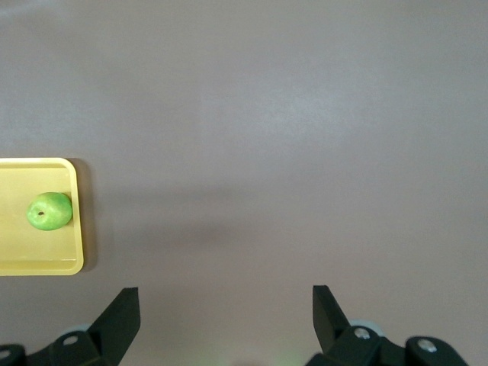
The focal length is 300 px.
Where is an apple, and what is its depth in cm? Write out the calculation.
Position in the image: (50, 211)
Opposite edges: (49, 192), (49, 230)
Span in the image = 230 − 192 = 38 px
Actual span ≈ 7.9 cm
Distance = focal length × actual span ÷ span in the image = 300 × 7.9 ÷ 38 = 62.4 cm
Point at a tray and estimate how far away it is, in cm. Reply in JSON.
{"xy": [38, 263], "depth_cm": 67.8}
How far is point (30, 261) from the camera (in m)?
0.682
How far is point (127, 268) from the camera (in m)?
0.684
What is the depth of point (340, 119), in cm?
63.0
